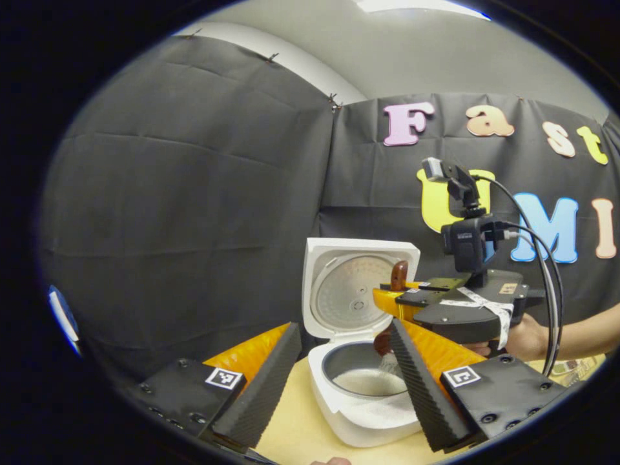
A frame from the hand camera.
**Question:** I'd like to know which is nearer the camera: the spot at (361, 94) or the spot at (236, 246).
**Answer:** spot at (236, 246)

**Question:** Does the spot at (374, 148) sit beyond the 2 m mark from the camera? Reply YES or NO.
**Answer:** NO

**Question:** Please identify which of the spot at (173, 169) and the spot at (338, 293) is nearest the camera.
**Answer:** spot at (338, 293)

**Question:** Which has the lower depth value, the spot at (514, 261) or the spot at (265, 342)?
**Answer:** spot at (265, 342)

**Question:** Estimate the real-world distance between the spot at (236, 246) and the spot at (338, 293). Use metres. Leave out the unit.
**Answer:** 0.54

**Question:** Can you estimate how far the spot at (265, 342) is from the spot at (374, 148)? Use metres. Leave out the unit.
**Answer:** 1.13

